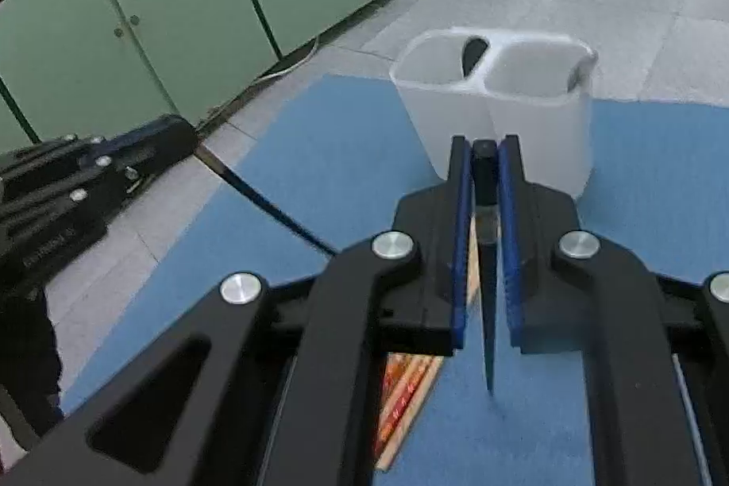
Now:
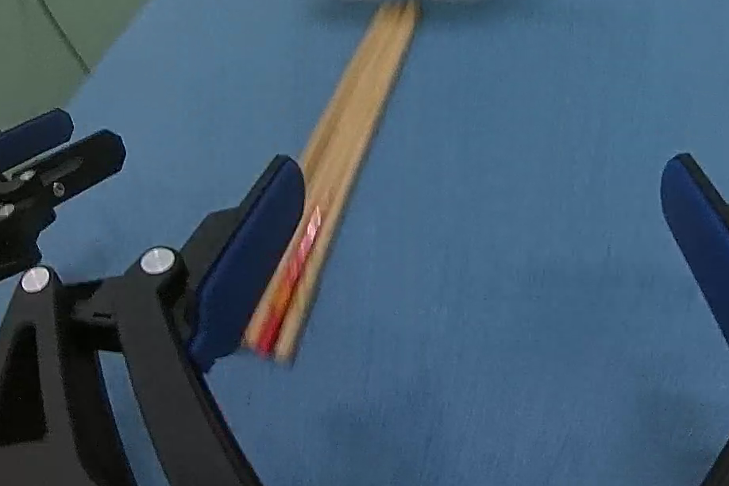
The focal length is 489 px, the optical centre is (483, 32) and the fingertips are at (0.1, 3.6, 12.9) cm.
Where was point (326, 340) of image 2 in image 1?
[415, 459]
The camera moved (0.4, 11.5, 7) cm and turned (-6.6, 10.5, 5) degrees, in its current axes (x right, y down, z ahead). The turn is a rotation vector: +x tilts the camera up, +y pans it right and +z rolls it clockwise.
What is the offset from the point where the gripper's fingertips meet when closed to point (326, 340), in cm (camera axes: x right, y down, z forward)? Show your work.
In image 1: (415, 459)
Lens distortion: too large to triangulate
Depth by eye: about 16.6 cm
Right of the camera: about -6.5 cm
Down from the camera: about 12.8 cm
From the fingertips = (right, down, depth) - fingertips = (-6.5, 12.8, 16.6) - (0.1, 3.6, 12.9) = (-6.6, 9.2, 3.7) cm
Between the fingers? no
